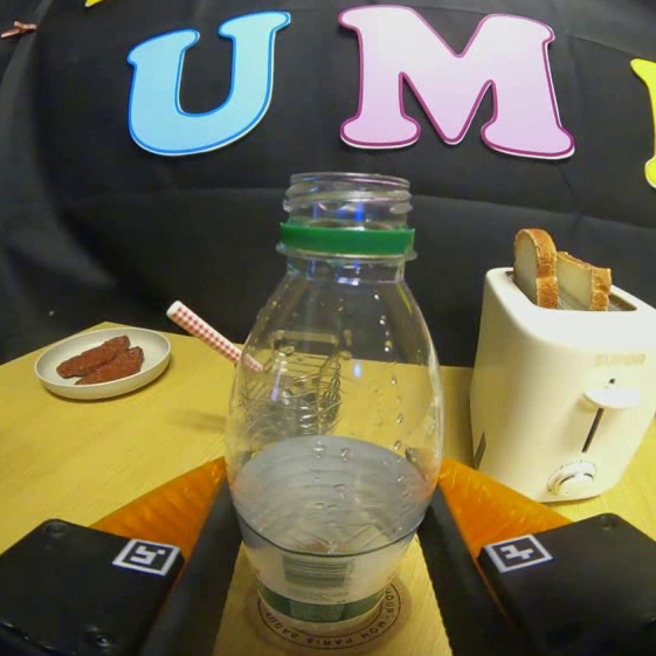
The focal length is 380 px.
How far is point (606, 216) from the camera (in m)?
0.44
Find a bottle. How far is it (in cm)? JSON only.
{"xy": [335, 405], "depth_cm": 8.6}
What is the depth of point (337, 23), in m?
0.44
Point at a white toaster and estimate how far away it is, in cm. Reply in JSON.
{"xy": [573, 364], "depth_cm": 17.7}
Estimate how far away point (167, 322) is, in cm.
68.6
